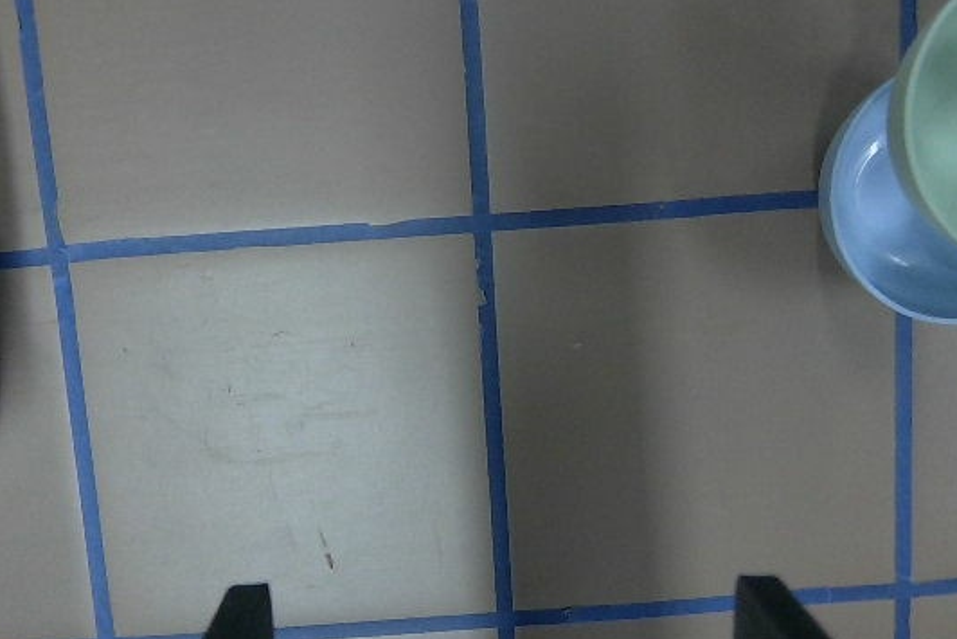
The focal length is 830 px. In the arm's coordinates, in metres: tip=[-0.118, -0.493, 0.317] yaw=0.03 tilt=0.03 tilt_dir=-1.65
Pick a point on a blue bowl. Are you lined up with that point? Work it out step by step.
Blue bowl: pixel (884, 240)
Going straight down, the gripper lands at: (458, 331)
Gap right in the picture ≈ 0.230 m
Gap up in the picture ≈ 0.051 m
Picture right, in the arm's axes = (cos(yaw), sin(yaw)) = (cos(0.03), sin(0.03)) = (1.000, 0.030)
Picture up, in the arm's axes = (-sin(yaw), cos(yaw)) = (-0.030, 1.000)
Move = gap right × picture right + gap up × picture up = 0.230 × (1.000, 0.030) + 0.051 × (-0.030, 1.000) = (0.228, 0.058) m
Target = tip + move = (-0.118, -0.493) + (0.228, 0.058) = (0.110, -0.435) m
Distance to move = √(0.228² + 0.058²) = 0.235 m
Lined up (within 0.02 m)? 0.235 ≥ 0.02, so no
